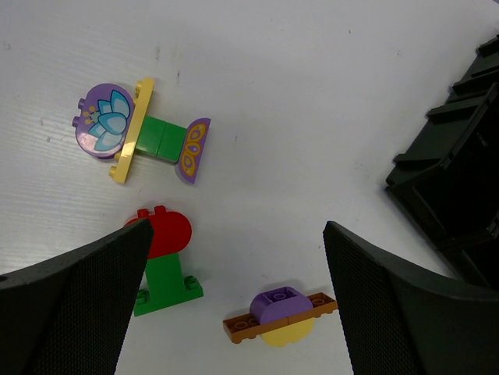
Suppose the green brick at column 174, row 134 stays put and the gripper edges left from the camera's view. Does the gap between them shrink?
Answer:
Yes
Is the green brick at column 174, row 134 inside a full-height crop that spans from the image's left edge to the gripper?
Answer:
Yes
